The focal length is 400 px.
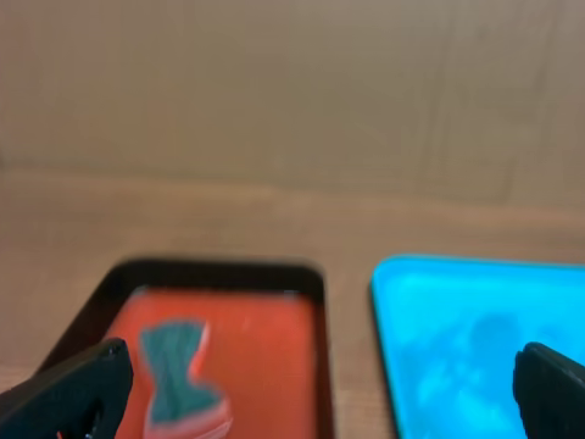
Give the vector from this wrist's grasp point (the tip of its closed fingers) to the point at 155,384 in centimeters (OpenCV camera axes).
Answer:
(-9.6, 7.4, 16.9)

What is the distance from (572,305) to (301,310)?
280mm

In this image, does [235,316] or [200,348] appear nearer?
[200,348]

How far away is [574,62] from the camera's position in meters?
0.520

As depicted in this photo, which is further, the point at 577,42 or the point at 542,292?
the point at 577,42

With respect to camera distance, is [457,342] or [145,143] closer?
[457,342]

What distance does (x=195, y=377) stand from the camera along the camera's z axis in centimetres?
29.3

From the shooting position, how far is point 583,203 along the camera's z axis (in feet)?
1.993

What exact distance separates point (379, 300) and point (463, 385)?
0.103 meters

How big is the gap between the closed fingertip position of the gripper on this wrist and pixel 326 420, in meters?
0.193

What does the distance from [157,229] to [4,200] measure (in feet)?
0.735

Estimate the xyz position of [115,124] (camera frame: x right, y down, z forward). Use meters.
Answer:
(-0.262, -0.140, 0.609)

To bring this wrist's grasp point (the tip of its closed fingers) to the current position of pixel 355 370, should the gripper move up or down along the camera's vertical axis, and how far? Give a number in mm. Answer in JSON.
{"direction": "down", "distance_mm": 86}

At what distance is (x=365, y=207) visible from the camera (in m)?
0.570

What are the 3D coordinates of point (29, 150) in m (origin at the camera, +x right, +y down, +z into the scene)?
(-0.402, -0.106, 0.638)

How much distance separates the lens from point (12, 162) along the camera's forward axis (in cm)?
64.8

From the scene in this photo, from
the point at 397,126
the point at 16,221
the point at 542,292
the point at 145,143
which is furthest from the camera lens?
the point at 145,143

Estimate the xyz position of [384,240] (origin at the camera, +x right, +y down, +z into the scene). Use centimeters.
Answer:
(11.6, 2.7, 49.1)

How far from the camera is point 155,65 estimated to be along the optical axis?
1.858 ft

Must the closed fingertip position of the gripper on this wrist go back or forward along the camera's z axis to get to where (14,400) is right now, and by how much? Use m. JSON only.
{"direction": "back", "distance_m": 0.028}

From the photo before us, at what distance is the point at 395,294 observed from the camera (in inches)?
15.41

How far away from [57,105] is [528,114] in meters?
0.690

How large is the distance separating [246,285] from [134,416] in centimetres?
14.0

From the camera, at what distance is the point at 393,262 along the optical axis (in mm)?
419

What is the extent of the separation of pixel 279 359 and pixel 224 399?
0.171 feet

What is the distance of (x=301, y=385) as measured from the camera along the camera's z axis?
0.958 ft

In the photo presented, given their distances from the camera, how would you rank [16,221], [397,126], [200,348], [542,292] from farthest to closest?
1. [397,126]
2. [16,221]
3. [542,292]
4. [200,348]
